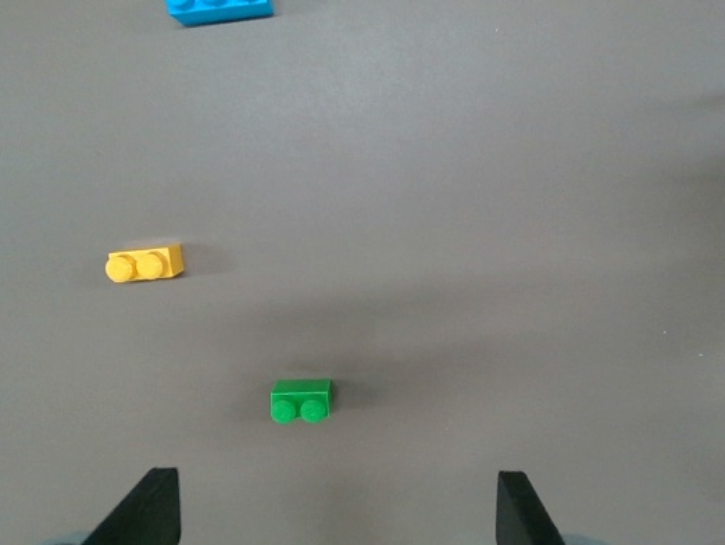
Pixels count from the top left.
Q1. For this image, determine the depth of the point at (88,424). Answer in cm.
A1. 63.0

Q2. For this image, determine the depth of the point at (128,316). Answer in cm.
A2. 60.6

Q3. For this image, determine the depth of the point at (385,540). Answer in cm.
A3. 65.7

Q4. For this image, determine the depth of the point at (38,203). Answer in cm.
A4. 58.4

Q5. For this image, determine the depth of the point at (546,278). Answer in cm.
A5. 59.4

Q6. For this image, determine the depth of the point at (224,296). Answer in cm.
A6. 60.1

